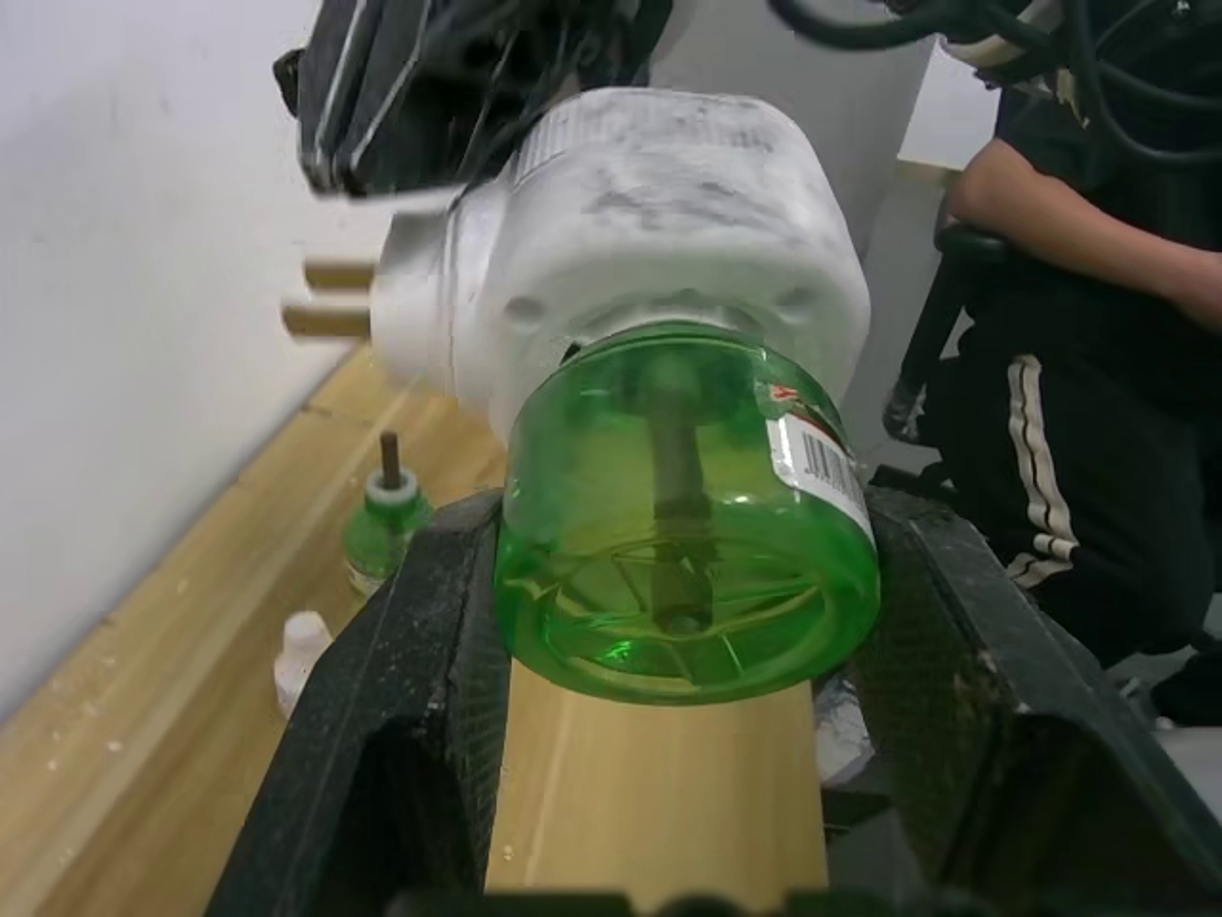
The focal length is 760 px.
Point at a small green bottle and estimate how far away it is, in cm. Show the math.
Location: (396, 511)
Edge pixels: (362, 592), (408, 471)
Apparent span = sqrt((408 - 362)^2 + (592 - 471)^2) = 129 px
Actual span: about 5.9 cm
Distance from the camera = focal length * actual span / apparent span = 760 * 5.9 / 129 = 34.8 cm
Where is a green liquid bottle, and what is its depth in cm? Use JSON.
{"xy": [690, 562], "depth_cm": 7.4}
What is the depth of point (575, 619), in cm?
8.0
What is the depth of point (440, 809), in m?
0.062
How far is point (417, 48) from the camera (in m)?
0.089
